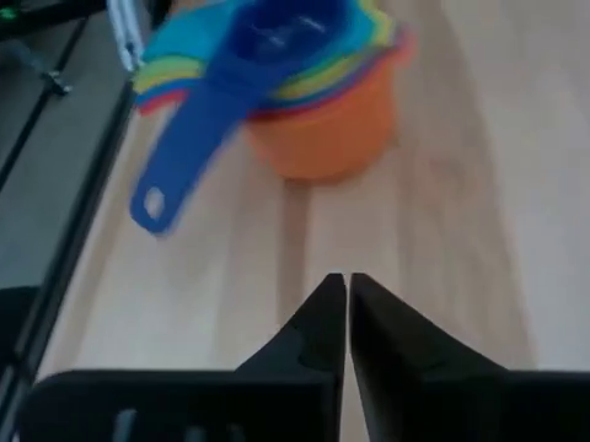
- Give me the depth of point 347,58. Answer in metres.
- Close to 0.158 m.
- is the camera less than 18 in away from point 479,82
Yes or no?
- Yes.
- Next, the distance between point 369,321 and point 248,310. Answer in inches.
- ~4.4 in
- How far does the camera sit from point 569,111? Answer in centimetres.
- Somewhere near 18.1 cm.
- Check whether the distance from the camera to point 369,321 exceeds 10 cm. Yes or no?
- No.
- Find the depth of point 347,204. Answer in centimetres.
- The camera is 19.4 cm from point 347,204.
